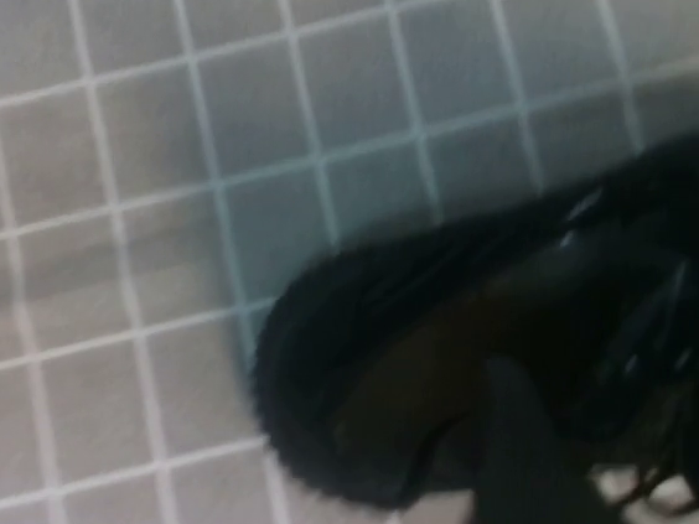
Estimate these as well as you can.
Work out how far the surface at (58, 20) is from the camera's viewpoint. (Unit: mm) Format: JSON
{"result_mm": 286}

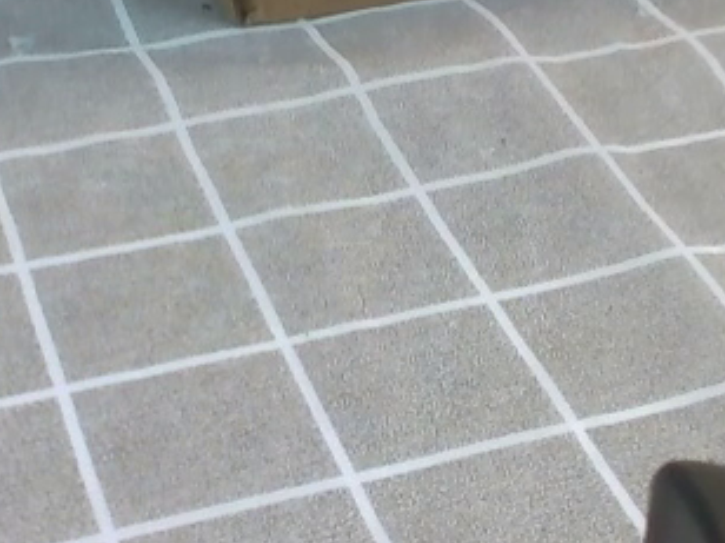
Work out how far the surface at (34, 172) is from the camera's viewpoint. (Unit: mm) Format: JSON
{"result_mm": 336}

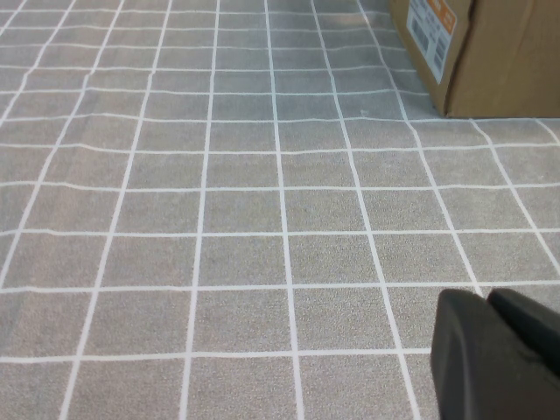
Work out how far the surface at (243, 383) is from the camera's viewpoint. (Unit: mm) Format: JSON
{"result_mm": 232}

